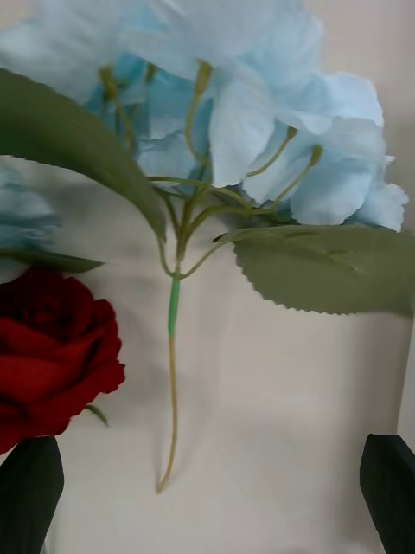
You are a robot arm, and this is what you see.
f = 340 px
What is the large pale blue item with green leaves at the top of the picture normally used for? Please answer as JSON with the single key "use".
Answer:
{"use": "decoration"}
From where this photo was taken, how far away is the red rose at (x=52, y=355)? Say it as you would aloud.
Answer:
sixteen centimetres
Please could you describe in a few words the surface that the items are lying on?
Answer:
A plain, whitish surface
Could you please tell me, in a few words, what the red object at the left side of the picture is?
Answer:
A red rose
